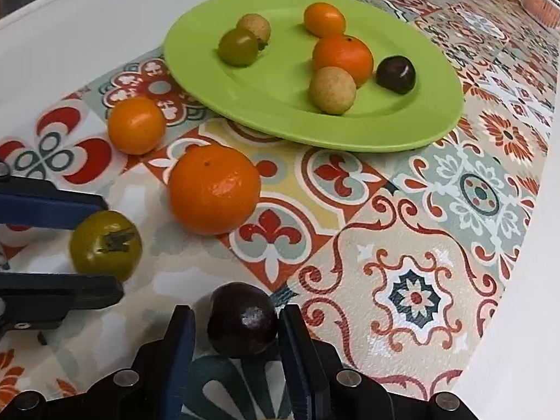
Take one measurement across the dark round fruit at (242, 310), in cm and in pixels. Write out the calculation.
Actual size ≈ 2.7 cm
Opposite edges: (242, 283), (242, 356)
Apparent size = 356 − 283 = 73 px
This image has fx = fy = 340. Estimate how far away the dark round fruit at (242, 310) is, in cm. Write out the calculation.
Depth = focal length × actual size / apparent size = 340 × 2.7 / 73 = 12.6 cm
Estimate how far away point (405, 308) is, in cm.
13.6
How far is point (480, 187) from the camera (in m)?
0.171
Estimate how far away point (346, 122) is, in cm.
17.5
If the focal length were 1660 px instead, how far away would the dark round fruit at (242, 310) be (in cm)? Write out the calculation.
Depth = focal length × actual size / apparent size = 1660 × 2.7 / 73 = 61.4 cm
